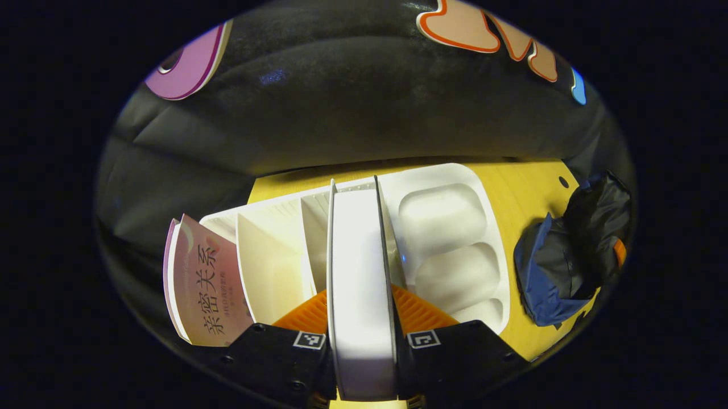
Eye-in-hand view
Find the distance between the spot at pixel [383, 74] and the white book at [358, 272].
approx. 219mm
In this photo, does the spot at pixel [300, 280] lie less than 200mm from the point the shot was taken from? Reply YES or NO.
NO
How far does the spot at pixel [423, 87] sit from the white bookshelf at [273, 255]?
approx. 314mm
